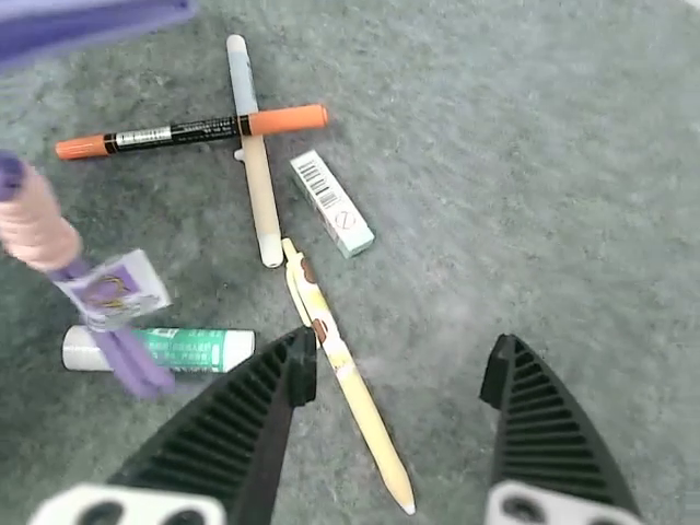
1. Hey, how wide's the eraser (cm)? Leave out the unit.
1.8
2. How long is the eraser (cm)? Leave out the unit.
6.4
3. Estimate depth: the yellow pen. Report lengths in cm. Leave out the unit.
23.8
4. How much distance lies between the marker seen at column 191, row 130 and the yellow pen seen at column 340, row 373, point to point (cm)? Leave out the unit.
15.1
